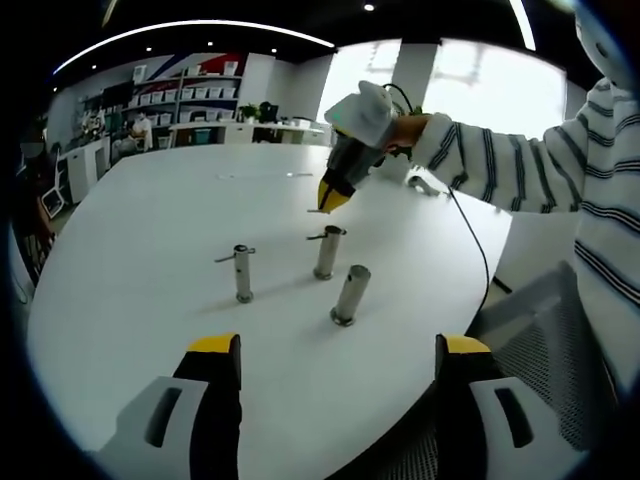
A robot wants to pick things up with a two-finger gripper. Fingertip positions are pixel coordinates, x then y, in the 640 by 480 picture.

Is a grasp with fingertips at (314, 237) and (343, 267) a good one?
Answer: Yes

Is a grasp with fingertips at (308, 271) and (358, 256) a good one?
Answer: No

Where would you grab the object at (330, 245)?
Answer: [[314, 240], [339, 264]]

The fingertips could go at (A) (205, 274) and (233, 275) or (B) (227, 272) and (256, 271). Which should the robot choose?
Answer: B

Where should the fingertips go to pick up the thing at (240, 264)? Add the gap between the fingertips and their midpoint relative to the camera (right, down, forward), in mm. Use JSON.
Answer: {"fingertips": [[231, 266], [253, 283]], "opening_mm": 32, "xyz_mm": [-88, 28, 188]}

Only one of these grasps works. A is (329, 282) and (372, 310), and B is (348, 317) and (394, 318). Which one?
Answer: A

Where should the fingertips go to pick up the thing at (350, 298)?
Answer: [[339, 272], [364, 322]]

